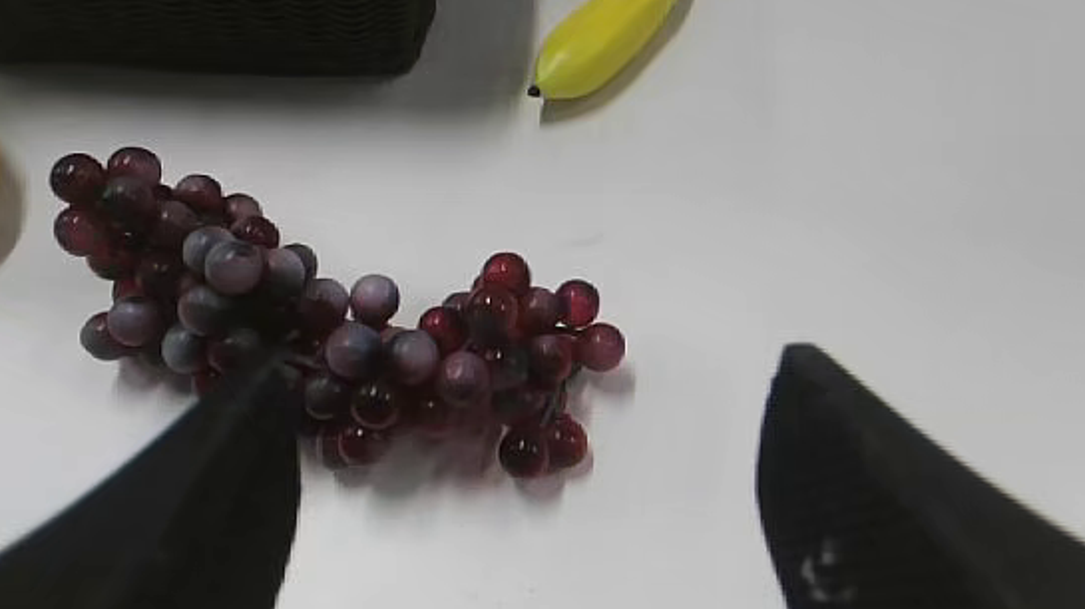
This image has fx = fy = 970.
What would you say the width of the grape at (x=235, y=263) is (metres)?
0.019 m

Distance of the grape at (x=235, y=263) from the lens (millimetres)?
324 mm

